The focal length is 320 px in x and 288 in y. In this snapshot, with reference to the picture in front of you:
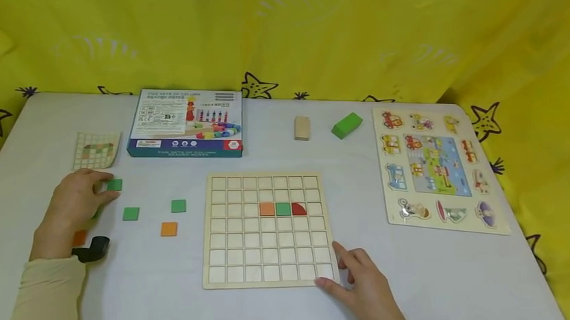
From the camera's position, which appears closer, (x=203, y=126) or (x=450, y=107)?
(x=203, y=126)

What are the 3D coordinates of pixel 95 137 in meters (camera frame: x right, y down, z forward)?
(-0.385, -0.051, 0.623)

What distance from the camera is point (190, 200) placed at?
59.5 cm

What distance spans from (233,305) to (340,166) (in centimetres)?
33.9

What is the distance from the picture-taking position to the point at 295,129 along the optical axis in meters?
0.70

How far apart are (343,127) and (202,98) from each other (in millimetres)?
311

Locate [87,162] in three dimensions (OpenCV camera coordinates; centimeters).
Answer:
(-38.2, 0.6, 59.4)

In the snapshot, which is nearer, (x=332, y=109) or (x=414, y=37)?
(x=414, y=37)

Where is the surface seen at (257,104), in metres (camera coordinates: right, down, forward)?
(-0.063, -0.141, 0.726)

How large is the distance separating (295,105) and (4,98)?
2.020 feet

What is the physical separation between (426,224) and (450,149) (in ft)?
0.66

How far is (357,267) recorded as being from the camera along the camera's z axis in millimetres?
534

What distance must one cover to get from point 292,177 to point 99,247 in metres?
0.36

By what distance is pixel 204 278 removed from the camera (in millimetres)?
530

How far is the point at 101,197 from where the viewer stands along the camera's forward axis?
0.54 m

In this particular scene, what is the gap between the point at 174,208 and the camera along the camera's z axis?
0.58 m

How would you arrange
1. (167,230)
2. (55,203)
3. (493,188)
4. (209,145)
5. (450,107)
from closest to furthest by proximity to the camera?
(55,203)
(167,230)
(209,145)
(493,188)
(450,107)

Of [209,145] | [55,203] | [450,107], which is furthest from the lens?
[450,107]

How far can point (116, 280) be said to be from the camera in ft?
1.67

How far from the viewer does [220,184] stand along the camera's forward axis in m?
0.61

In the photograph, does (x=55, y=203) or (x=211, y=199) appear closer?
(x=55, y=203)

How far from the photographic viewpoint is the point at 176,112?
25.47 inches

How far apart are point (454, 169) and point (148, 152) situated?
61.2cm
